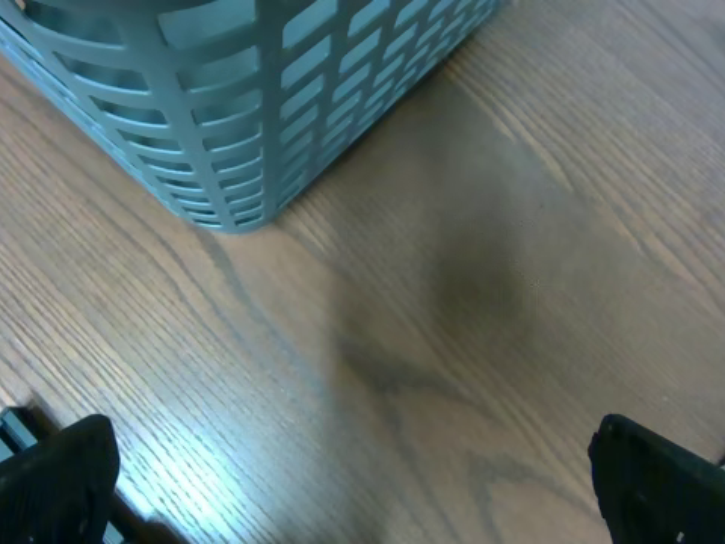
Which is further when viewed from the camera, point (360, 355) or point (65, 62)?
point (360, 355)

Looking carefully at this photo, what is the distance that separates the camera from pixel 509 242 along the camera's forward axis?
0.375m

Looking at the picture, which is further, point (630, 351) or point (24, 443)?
point (630, 351)

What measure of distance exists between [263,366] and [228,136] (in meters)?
0.181

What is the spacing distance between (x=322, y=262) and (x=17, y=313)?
0.668 feet

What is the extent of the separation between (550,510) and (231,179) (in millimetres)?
290

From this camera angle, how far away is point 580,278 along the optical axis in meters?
0.374

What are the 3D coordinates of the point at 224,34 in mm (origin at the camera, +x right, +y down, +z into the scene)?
(-36, -62, 127)

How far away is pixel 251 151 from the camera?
206 millimetres

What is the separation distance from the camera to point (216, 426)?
1.020 feet

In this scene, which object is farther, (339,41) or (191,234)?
(191,234)

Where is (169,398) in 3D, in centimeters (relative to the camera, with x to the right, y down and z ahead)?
(-12.4, 8.1, 31.2)

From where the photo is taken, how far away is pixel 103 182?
1.128 ft

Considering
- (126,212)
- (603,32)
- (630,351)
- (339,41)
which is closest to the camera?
(339,41)

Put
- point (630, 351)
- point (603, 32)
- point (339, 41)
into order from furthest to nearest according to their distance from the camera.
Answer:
point (603, 32) > point (630, 351) > point (339, 41)

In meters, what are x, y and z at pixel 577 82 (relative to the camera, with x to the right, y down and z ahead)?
(0.186, -0.164, 0.426)

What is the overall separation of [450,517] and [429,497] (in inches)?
0.71

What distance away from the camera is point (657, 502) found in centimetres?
7.5

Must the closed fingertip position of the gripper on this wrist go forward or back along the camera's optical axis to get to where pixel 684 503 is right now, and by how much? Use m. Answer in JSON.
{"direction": "back", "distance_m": 0.026}

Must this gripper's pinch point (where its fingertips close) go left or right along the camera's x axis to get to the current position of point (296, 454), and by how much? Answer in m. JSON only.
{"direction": "left", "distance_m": 0.039}

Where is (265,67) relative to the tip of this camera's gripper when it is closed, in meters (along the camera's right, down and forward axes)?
(-0.028, -0.100, 0.062)

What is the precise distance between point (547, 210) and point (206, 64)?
31.1cm

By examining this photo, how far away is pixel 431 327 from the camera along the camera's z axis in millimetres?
349

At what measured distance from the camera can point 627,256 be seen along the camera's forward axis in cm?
38.5

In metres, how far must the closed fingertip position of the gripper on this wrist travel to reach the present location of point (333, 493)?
0.240

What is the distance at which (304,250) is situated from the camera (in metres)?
0.351

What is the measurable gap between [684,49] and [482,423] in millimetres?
394
